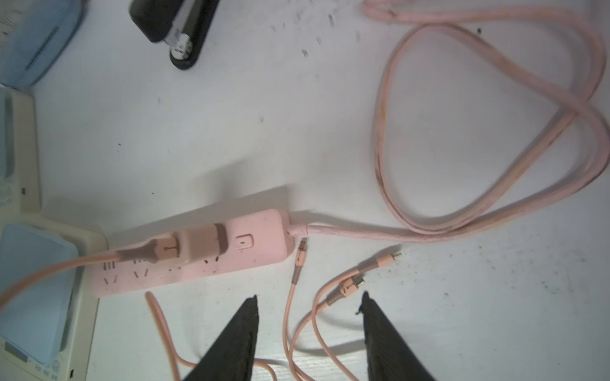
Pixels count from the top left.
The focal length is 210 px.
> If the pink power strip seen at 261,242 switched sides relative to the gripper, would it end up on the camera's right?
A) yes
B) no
A) yes
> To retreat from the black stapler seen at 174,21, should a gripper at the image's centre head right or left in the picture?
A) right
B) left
A) right
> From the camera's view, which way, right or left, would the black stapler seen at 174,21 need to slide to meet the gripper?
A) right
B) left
A) right
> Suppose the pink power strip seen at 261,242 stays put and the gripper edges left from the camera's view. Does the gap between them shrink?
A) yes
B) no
A) yes
